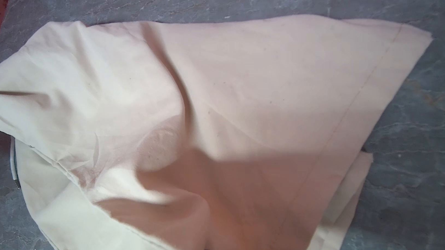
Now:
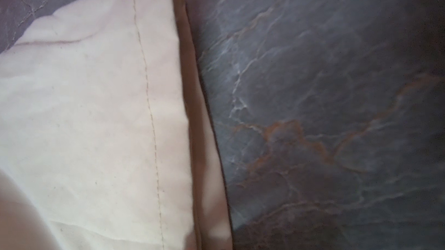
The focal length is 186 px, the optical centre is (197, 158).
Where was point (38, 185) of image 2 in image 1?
[203, 73]
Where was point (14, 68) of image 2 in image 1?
out of view
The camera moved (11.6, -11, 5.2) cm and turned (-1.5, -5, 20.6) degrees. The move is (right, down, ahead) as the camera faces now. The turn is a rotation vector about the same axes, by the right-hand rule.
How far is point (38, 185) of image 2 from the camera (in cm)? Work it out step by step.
Same point in image 1: (203, 73)
Lens distortion: small, but non-square pixels can throw off triangulation
Depth ≈ 14.5 cm
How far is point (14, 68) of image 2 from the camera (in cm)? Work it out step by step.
Same point in image 1: out of view, so can't triangulate
Depth ≈ 15.1 cm
